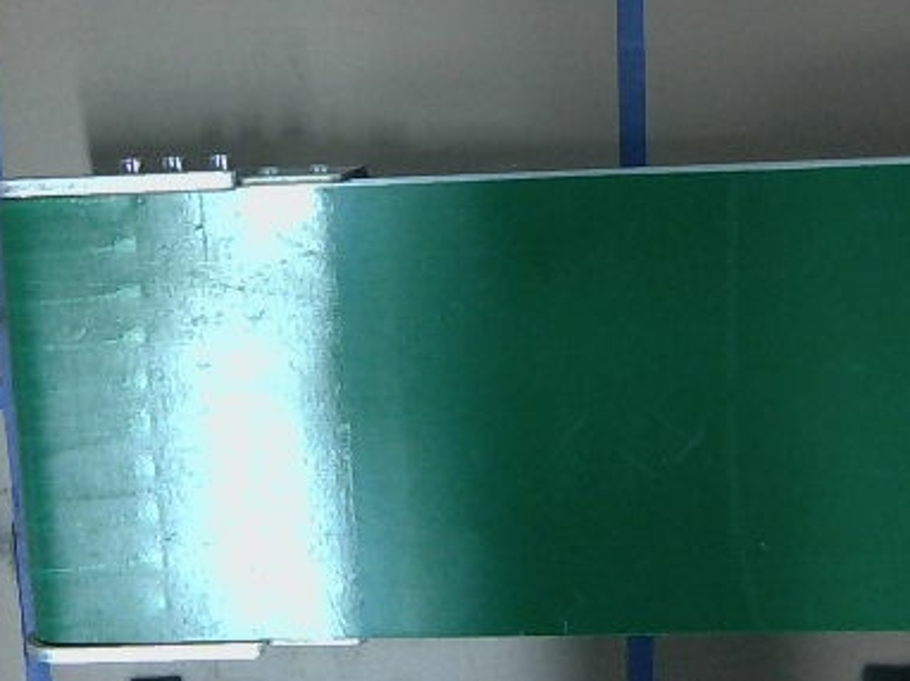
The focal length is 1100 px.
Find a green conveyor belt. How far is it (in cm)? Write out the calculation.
Pixel: (794, 398)
Edges: (591, 175), (607, 632)
Apparent size = sqrt((607 - 591)**2 + (632 - 175)**2) = 457 px
Actual size ~ 14.8 cm
Depth = focal length * actual size / apparent size = 1100 * 14.8 / 457 = 35.6 cm
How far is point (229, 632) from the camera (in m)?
0.36
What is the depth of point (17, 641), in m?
0.45
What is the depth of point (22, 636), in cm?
44.7
